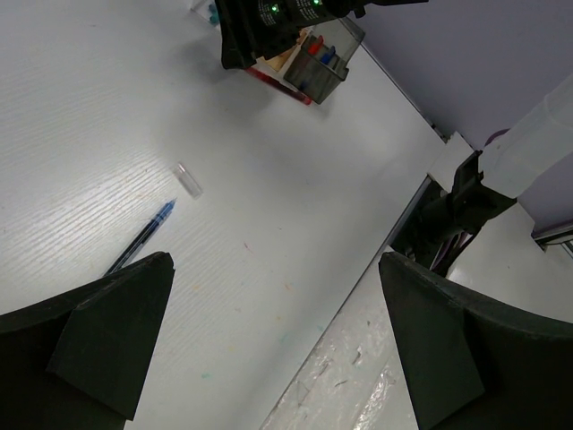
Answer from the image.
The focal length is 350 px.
Q: From where this photo was taken, how far away is the spot at (190,260), in cm?
A: about 36.1 cm
Q: From where this photo was taken, how far away is the spot at (253,310), in cm?
A: about 37.5 cm
Q: From where this photo was taken, how far away is the spot at (448,37), in cm?
A: about 65.6 cm
Q: From where this photo was taken, how far away is the spot at (33,62), in cm?
A: about 35.7 cm
Q: From where this photo was taken, how far away is the spot at (410,47), in cm?
A: about 70.4 cm
Q: From where this photo was taken, how far away is the spot at (278,184), in cm?
A: about 45.7 cm
